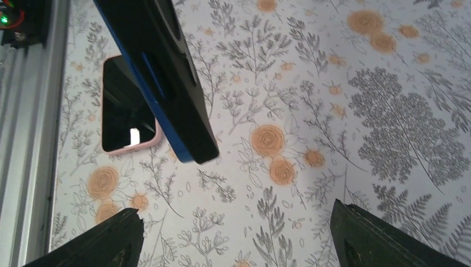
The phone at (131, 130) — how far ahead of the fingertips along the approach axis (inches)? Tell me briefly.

Estimated 7.5 in.

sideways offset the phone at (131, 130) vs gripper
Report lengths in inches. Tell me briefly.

Estimate: 5.4 in to the left.

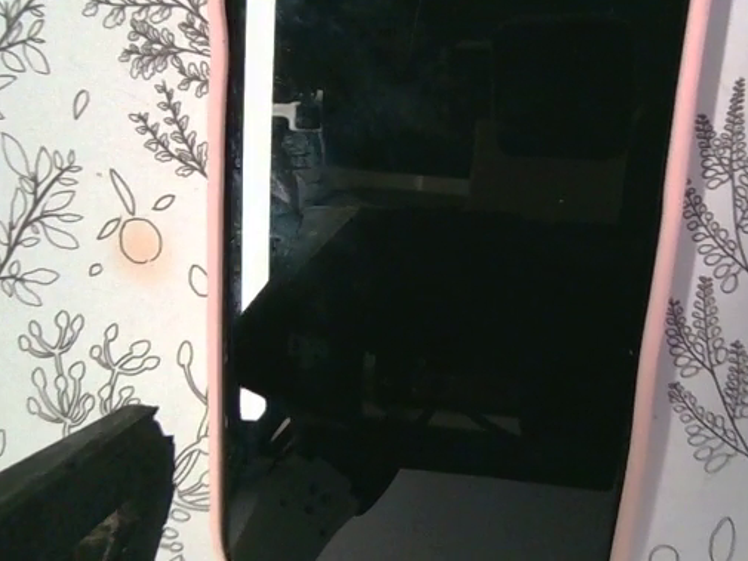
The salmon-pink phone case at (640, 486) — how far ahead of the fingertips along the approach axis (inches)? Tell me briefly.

Estimated 0.5 in.

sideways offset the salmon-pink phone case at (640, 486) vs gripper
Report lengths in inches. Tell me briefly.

Estimate: 1.2 in to the right.

